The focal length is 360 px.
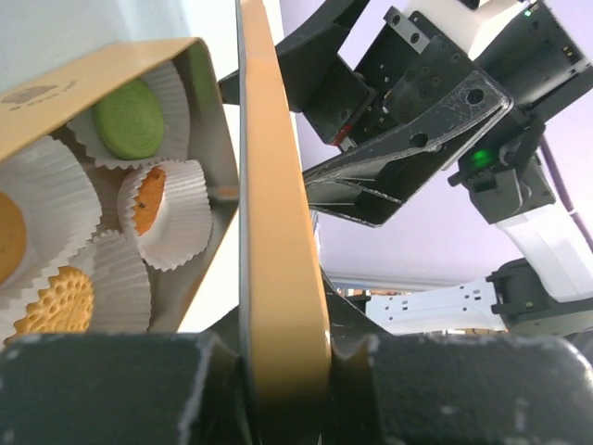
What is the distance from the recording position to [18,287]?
124 millimetres

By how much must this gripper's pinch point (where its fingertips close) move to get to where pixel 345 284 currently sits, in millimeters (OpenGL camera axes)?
(127, -144, -852)

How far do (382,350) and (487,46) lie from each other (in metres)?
0.267

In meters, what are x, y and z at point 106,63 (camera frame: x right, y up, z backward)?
(-0.091, 0.076, -0.168)

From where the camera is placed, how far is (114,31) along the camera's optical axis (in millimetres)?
202

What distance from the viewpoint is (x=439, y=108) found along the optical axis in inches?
7.30

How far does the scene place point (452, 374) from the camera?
32 millimetres

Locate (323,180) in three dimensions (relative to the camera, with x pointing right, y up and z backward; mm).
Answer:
(13, 24, -190)

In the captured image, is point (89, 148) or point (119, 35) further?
point (119, 35)

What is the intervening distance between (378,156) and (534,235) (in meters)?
0.259

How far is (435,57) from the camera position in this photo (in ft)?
0.672

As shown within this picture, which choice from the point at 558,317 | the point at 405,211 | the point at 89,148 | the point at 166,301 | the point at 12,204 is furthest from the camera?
the point at 405,211

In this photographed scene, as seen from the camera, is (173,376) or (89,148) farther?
(89,148)

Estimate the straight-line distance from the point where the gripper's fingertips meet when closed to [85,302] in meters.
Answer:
0.100

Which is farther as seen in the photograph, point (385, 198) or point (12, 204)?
point (385, 198)

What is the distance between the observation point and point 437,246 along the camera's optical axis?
2.972 ft

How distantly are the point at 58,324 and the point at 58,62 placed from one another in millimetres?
120

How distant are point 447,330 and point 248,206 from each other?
53.6cm

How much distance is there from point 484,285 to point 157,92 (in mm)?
479

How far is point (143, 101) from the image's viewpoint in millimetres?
206

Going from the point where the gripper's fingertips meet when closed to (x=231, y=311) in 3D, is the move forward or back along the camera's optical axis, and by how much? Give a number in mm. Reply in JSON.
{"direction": "back", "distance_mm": 56}

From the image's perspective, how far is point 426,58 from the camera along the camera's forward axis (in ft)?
0.682

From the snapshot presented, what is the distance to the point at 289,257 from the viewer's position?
65mm

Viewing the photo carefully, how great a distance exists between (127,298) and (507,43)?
27.6 centimetres

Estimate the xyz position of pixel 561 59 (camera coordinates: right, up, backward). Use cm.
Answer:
(16.4, 10.4, -22.5)

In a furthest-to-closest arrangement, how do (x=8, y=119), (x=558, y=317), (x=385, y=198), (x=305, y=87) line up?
1. (x=558, y=317)
2. (x=305, y=87)
3. (x=385, y=198)
4. (x=8, y=119)

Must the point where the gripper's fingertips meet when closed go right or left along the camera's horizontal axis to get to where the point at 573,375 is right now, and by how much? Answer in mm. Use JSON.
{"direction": "right", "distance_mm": 26}
